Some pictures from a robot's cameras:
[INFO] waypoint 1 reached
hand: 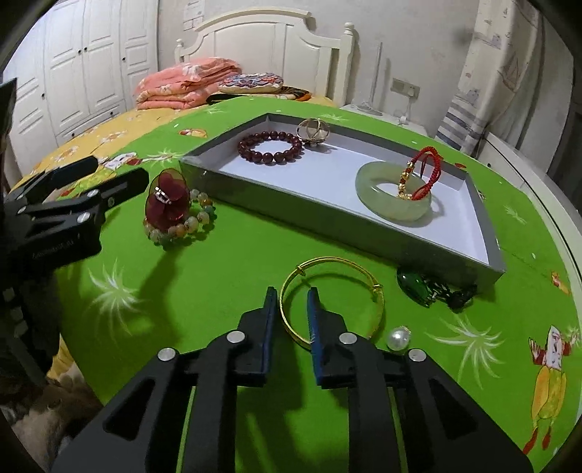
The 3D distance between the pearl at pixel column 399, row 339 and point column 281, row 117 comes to 0.301 meters.
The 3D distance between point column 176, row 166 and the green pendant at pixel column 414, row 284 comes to 0.272 meters.
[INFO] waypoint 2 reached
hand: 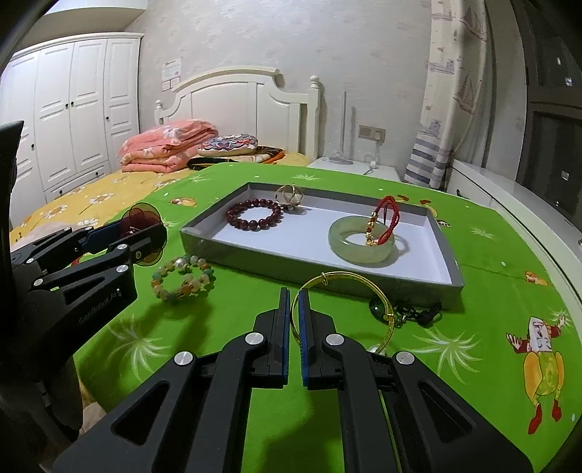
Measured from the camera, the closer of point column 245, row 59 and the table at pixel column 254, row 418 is the table at pixel column 254, row 418.
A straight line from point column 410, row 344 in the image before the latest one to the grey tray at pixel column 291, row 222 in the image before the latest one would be 0.121 meters long.
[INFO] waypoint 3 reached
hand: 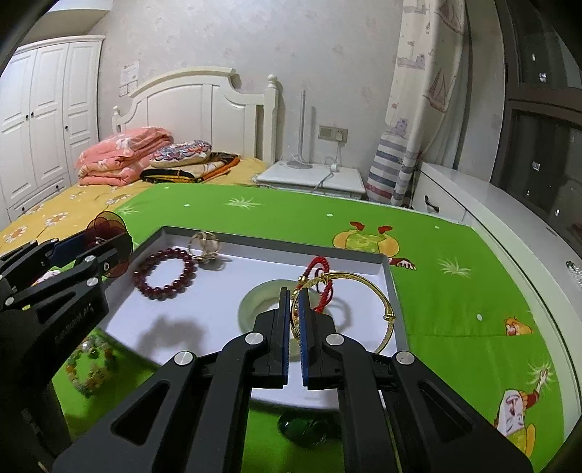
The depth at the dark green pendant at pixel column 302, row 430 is 0.113 meters.
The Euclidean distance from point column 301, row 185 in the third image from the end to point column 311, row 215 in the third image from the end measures 0.064 meters.
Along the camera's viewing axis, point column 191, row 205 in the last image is 0.408 meters out.
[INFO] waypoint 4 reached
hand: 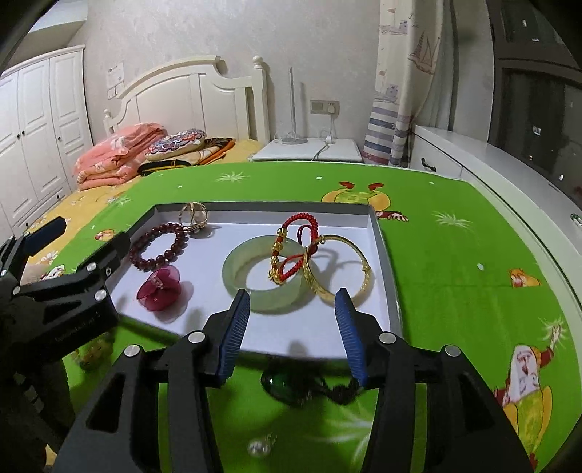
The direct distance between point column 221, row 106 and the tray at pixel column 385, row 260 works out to 1.470 meters.
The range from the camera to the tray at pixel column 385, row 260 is 0.175 meters.
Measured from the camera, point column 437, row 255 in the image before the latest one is 0.304 meters away.
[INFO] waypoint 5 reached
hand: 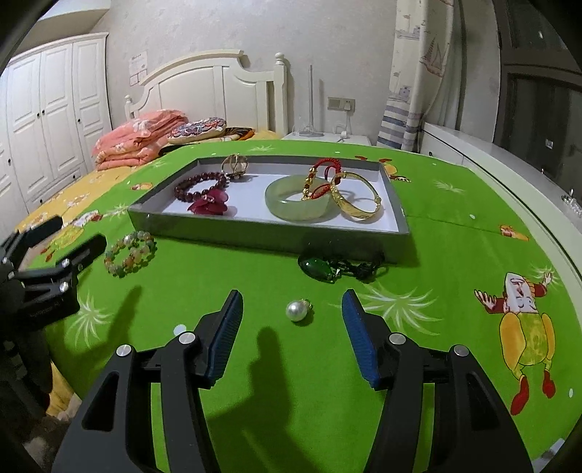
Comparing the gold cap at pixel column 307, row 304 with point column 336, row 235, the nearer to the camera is the gold cap at pixel column 307, row 304.
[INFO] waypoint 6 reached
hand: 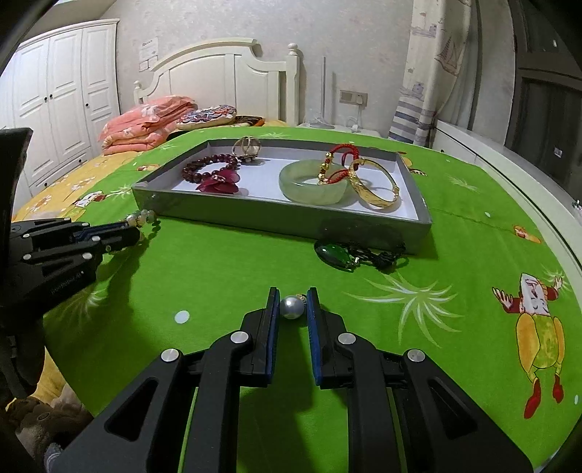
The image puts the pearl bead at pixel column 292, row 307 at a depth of 0.121 meters.
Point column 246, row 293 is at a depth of 0.139 meters.
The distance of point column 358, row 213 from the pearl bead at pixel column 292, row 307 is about 0.078 meters.
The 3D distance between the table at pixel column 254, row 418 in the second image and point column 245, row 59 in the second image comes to 1.850 meters.
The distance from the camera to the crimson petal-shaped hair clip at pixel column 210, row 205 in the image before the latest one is 0.223 meters.
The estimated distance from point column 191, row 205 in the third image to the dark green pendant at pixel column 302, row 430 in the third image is 0.412 meters.
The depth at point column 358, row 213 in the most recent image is 0.152 meters.
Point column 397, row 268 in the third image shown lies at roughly 0.272 meters from the camera.
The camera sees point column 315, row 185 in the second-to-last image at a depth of 0.261 meters.
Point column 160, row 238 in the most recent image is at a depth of 0.182 meters.
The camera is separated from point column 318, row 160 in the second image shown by 1.358 meters.
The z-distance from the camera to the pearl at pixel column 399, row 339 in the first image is 0.107 meters.
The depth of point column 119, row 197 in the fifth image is 0.323 meters.
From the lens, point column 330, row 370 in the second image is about 0.066 meters away.
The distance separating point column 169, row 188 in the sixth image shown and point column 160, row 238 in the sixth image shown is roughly 0.103 meters.
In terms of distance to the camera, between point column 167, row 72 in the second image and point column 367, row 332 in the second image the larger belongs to point column 167, row 72 in the second image.
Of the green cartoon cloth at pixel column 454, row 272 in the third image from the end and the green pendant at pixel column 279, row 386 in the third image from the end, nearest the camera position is the green pendant.
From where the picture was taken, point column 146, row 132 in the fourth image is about 1.173 meters away.
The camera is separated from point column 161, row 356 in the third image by 0.151 meters.
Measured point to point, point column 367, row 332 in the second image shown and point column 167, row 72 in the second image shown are 2.431 meters apart.
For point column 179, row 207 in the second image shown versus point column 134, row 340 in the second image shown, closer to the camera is point column 134, row 340 in the second image shown.
